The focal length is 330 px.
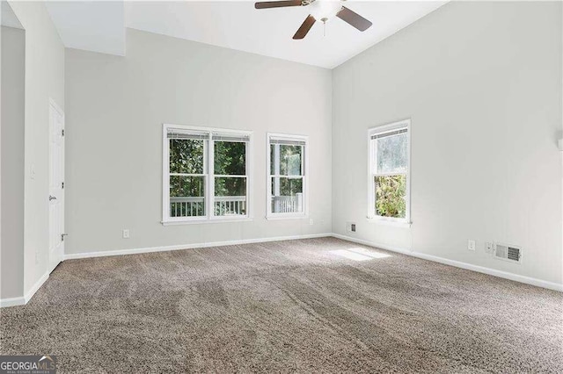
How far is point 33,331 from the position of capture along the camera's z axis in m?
2.32

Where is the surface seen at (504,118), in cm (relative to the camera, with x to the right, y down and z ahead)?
(255, -79, 374)

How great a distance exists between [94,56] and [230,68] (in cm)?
208

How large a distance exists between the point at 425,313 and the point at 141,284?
2.76 m

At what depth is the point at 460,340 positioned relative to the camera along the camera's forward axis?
7.30 feet

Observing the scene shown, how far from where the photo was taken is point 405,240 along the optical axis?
16.5 feet

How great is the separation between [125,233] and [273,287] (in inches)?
111

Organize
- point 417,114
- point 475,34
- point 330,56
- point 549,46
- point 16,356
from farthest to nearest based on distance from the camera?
1. point 330,56
2. point 417,114
3. point 475,34
4. point 549,46
5. point 16,356

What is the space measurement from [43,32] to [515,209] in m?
5.51

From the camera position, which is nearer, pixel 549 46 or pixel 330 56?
pixel 549 46

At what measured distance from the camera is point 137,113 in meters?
5.04

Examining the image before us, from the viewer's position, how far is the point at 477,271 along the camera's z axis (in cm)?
400

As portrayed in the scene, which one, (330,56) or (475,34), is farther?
(330,56)

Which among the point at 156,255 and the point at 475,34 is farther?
the point at 156,255

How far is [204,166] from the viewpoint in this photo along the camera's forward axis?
561cm

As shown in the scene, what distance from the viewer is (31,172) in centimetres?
304

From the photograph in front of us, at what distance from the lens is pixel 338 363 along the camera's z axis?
6.33 feet

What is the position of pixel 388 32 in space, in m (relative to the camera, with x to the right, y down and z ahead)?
(1.70, -2.45, 5.19)

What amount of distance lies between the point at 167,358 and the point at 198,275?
1.87m

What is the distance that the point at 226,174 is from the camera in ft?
19.0

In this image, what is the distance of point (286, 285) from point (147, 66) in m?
4.01

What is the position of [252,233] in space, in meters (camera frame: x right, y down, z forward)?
(-0.52, 0.85, 5.92)

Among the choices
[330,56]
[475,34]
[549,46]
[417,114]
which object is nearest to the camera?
[549,46]
